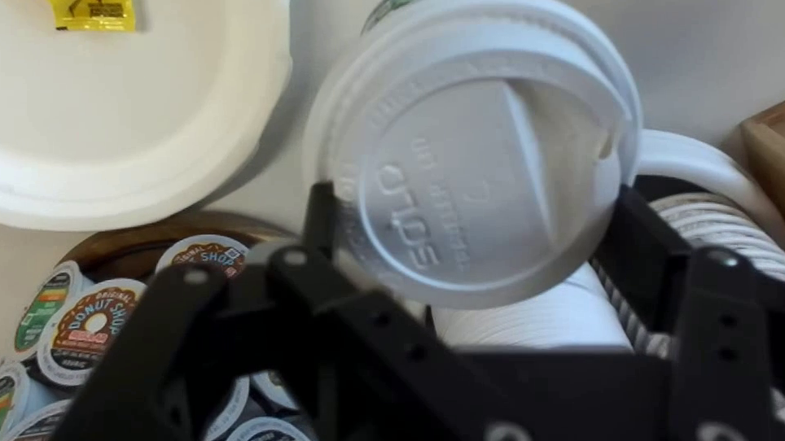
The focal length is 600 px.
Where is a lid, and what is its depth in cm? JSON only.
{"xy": [475, 140], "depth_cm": 14.6}
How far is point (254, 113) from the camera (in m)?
0.280
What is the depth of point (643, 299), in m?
0.137
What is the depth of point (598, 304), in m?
0.285
